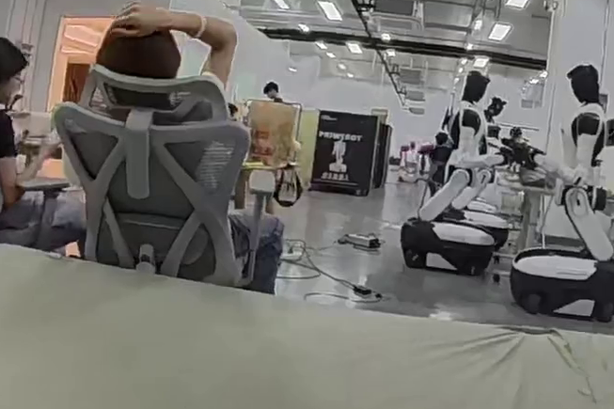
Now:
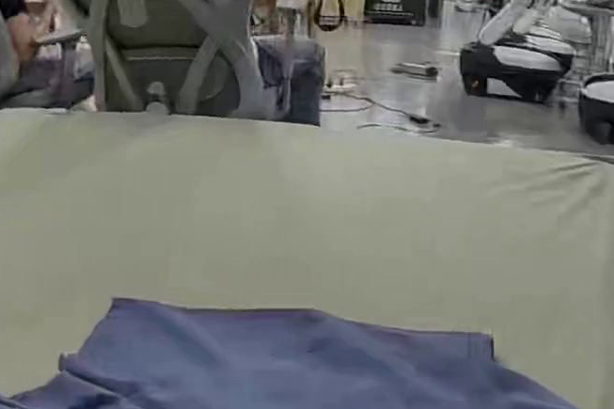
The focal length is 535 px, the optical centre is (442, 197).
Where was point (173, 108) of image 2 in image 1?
[159, 269]
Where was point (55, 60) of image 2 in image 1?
[36, 205]
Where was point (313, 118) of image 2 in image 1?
[269, 287]
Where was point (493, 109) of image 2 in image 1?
[431, 281]
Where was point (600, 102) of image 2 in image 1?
[530, 276]
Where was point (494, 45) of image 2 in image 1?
[433, 221]
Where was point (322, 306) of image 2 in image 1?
out of view
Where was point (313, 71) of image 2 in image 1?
[274, 245]
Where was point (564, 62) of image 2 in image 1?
[499, 236]
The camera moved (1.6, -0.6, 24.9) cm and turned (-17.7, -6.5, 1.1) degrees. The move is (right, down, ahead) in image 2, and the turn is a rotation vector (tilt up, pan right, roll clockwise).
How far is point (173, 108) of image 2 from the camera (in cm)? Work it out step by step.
In image 1: (159, 269)
Lens distortion: too large to triangulate
Depth by eye ≈ 114.5 cm
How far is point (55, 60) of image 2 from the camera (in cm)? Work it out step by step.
In image 1: (36, 205)
Lens distortion: too large to triangulate
Depth by eye ≈ 144.1 cm
